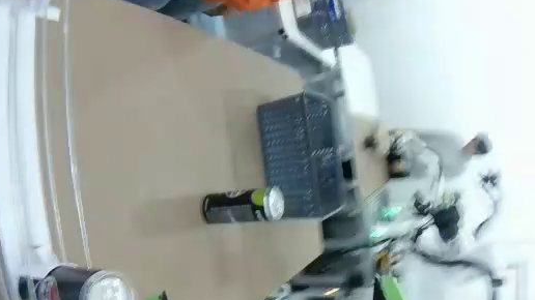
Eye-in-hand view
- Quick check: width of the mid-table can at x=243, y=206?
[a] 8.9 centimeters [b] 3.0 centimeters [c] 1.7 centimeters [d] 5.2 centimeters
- d
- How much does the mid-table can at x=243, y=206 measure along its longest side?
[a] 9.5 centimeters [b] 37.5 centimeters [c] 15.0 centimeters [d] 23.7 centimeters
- c
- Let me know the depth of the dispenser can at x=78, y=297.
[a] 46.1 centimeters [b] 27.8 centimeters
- b
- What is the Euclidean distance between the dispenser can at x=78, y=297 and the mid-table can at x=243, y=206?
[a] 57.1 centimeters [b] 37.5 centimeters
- b
